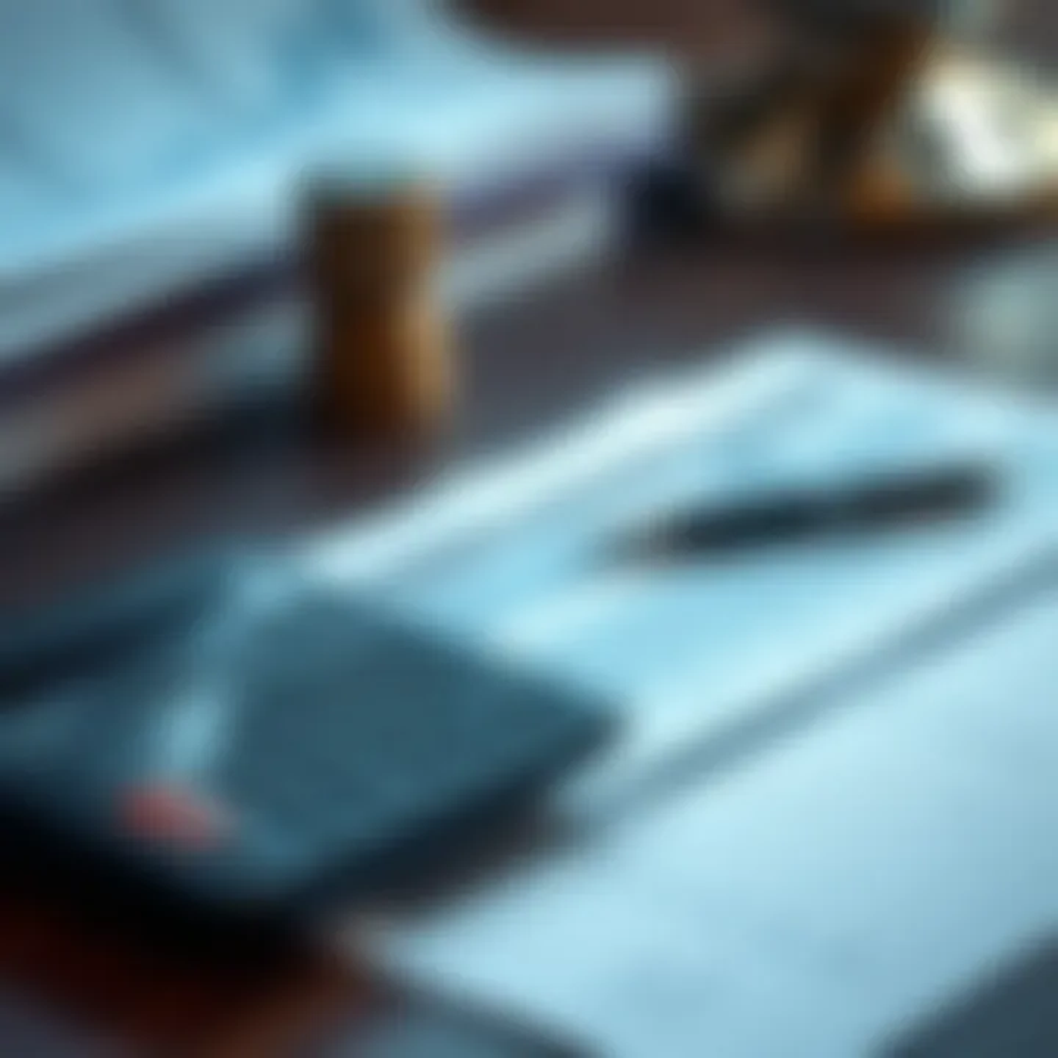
* **range to the black pen at column 819, row 513:** 5 ft
* **point column 550, row 41 distance to camera:** 6 ft
* **point column 2, row 321 or point column 704, row 21 farther away:** point column 704, row 21
* **straight-line distance the black pen at column 819, row 513 to point column 63, row 688:** 1 ft
* **lens-to-point column 63, row 688 distance:** 4 ft
